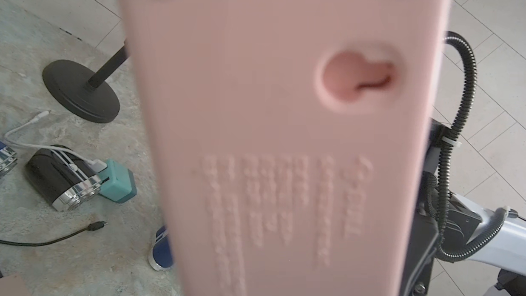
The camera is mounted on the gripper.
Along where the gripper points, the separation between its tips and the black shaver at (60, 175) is 7.6 in.
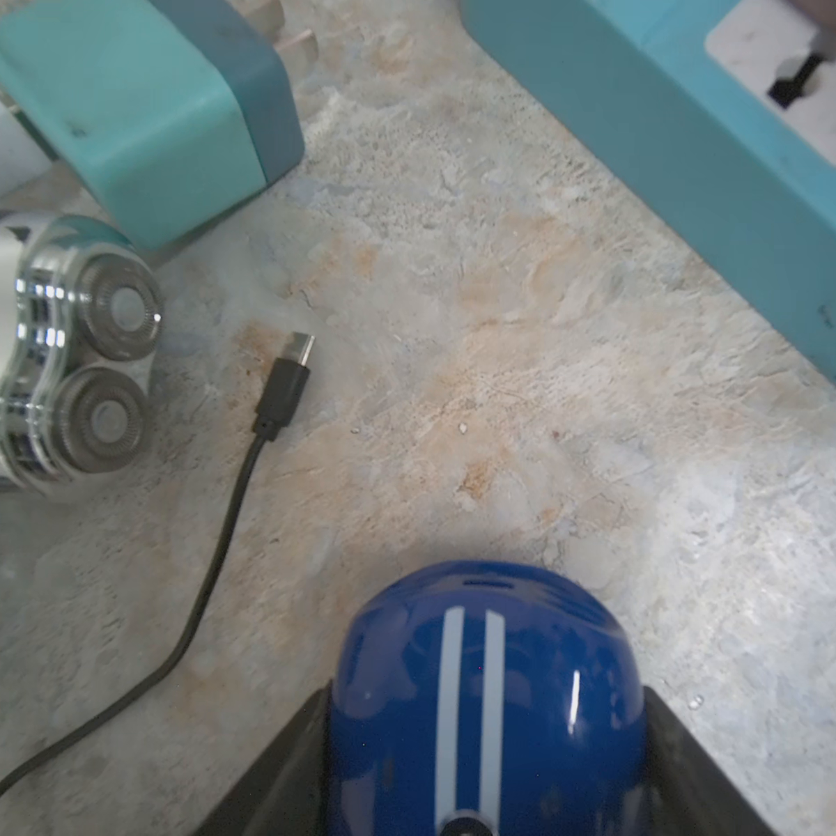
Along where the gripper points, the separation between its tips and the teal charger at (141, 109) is 1.7 in.
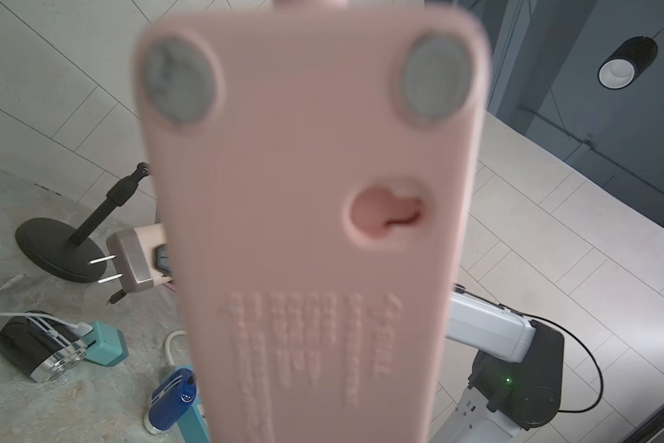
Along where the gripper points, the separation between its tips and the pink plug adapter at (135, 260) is 5.2 in.
